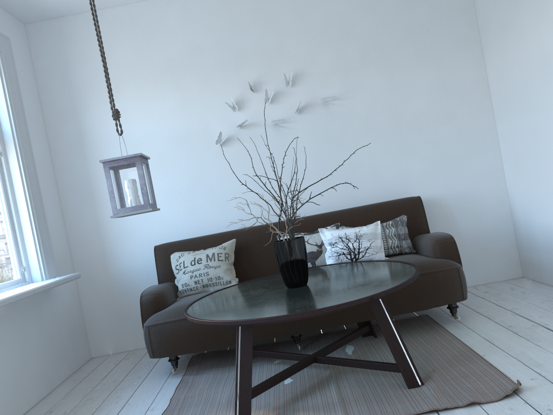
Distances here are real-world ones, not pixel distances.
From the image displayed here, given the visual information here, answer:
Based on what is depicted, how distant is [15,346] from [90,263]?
108cm

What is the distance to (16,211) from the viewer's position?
3337 millimetres

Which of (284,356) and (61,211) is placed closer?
(284,356)

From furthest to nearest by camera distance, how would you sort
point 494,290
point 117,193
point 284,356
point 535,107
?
point 494,290, point 535,107, point 284,356, point 117,193

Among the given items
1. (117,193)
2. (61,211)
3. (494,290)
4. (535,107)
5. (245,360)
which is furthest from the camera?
(61,211)

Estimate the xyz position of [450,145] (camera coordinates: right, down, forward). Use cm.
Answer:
(144, -58, 395)

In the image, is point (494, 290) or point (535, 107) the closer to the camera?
point (535, 107)

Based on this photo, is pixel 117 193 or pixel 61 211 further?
pixel 61 211

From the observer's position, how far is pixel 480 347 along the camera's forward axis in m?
2.61

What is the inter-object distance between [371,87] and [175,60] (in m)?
1.62

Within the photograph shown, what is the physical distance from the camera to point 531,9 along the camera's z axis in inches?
124

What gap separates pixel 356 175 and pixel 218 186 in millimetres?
1147

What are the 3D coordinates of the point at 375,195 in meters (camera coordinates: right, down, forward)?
(0.82, -0.17, 3.96)

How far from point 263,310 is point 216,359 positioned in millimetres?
1186

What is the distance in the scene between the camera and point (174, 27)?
12.9 ft

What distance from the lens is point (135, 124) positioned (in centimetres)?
395

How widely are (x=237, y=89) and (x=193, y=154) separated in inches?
25.4

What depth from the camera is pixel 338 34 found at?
3.93 m

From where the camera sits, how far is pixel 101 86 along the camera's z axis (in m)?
3.95

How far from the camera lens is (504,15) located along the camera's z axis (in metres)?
3.51

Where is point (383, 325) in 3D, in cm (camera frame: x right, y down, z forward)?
(52, 53, 232)

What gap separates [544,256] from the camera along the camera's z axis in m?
3.58

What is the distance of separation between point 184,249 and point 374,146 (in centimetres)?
176
